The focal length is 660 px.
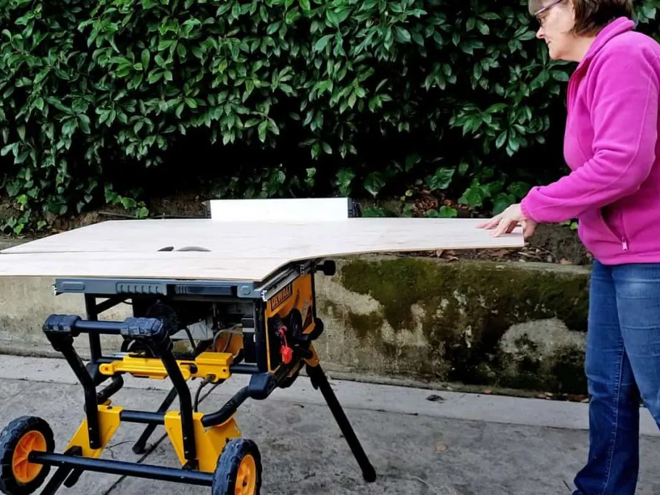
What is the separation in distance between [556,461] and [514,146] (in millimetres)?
1636

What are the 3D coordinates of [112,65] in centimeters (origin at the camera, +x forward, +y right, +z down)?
(395, -131, -110)

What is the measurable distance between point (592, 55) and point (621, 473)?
1366 mm

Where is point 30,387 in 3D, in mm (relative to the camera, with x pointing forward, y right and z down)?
(3768, -1721, 804)

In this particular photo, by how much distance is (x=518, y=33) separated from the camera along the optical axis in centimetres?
344

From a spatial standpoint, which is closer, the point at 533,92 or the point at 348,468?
the point at 348,468

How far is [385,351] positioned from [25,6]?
3042 mm

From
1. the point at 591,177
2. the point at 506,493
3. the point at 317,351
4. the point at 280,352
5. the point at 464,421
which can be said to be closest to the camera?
the point at 591,177

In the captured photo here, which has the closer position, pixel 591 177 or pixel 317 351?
pixel 591 177

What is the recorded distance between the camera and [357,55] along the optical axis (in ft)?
11.7

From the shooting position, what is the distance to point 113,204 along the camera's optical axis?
4496 mm

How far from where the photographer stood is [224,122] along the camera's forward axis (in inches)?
151

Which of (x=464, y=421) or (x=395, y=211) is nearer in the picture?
(x=464, y=421)

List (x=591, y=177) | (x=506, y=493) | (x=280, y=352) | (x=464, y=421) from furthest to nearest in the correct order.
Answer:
(x=464, y=421)
(x=506, y=493)
(x=280, y=352)
(x=591, y=177)

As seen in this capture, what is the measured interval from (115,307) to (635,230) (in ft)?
10.4

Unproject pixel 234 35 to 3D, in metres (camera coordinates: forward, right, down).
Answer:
(3.78, -0.55, -1.21)

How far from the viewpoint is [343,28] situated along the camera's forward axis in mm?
3548

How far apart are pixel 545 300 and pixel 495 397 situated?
1.91 ft

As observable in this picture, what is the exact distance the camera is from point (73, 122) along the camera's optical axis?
4.02m

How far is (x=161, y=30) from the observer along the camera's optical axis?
369cm

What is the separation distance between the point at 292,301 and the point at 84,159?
2.69 metres

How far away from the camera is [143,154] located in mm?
3996

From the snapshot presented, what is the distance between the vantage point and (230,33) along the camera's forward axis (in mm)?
3764
